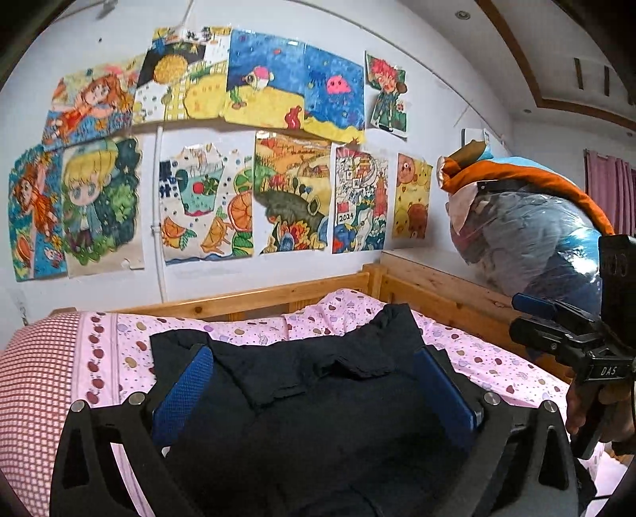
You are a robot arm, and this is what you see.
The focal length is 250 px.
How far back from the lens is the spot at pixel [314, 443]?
Approximately 22.9 centimeters
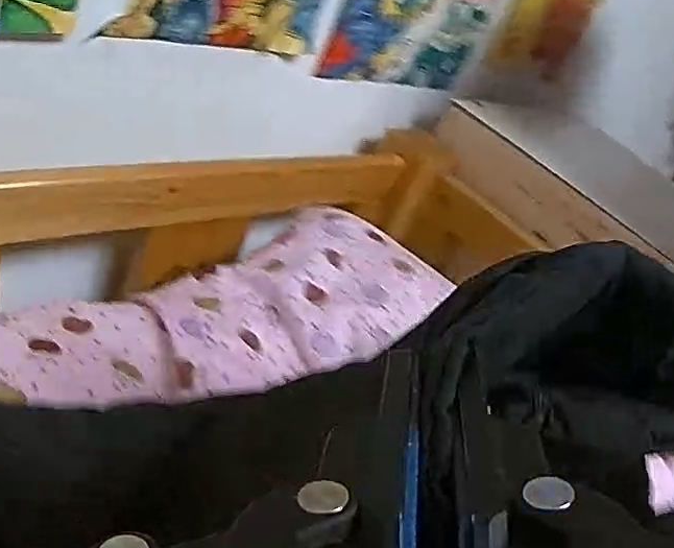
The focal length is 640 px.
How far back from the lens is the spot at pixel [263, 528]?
Approximately 7.6 centimeters
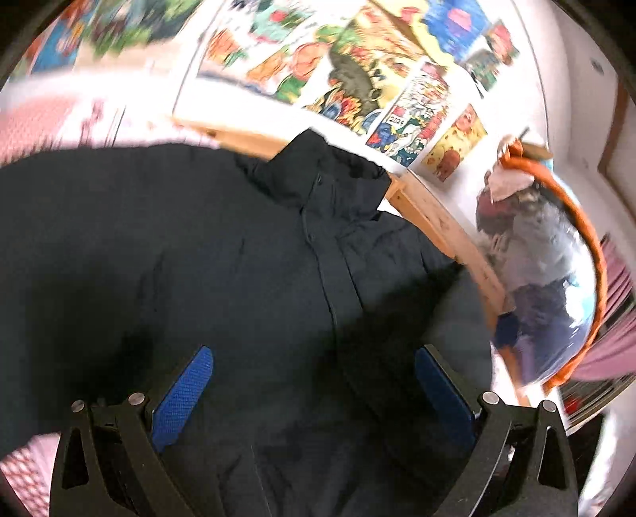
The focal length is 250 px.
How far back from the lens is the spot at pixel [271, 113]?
Approximately 50.4 centimeters
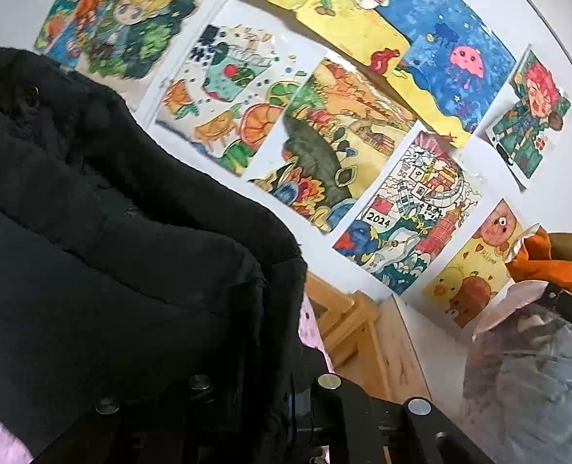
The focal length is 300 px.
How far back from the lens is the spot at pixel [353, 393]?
Approximately 7.1 centimeters
